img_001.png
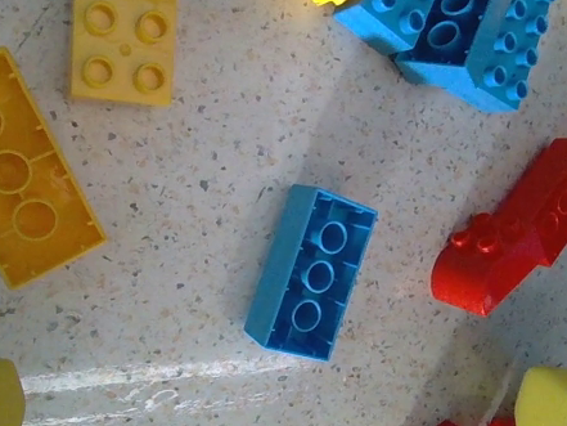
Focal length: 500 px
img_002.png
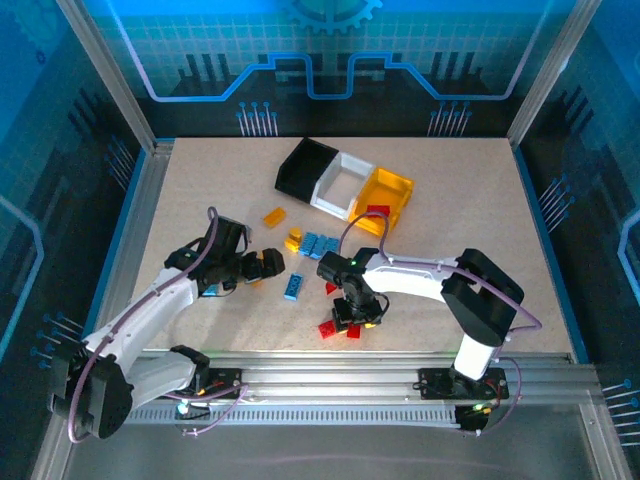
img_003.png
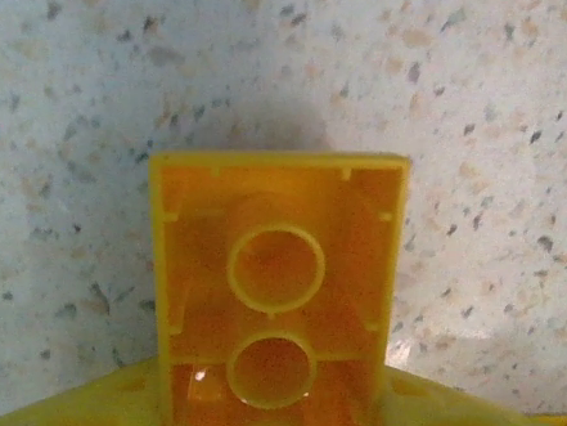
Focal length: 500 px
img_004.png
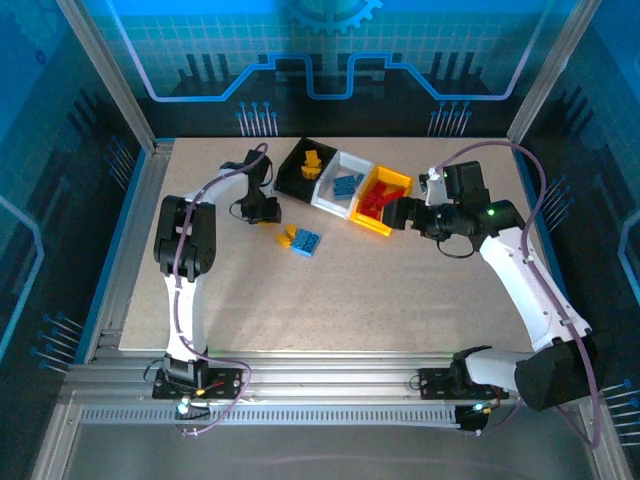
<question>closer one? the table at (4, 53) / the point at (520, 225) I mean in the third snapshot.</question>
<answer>The table at (4, 53).</answer>
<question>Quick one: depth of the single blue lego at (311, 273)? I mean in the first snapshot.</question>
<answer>About 7.9 in.</answer>
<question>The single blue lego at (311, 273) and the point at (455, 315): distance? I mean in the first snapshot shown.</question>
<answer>About 4.2 in.</answer>
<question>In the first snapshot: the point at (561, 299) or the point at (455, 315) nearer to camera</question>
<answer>The point at (455, 315).</answer>
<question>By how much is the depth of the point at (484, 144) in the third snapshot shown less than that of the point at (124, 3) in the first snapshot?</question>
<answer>2.4 in.</answer>
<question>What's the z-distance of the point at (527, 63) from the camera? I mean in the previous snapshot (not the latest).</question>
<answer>About 3.5 in.</answer>
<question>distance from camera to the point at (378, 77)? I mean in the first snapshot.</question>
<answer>About 8.8 in.</answer>
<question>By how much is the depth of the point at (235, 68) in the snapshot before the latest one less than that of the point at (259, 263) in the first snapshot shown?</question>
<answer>5.1 in.</answer>
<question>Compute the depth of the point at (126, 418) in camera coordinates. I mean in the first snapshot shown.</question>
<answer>About 7.5 in.</answer>
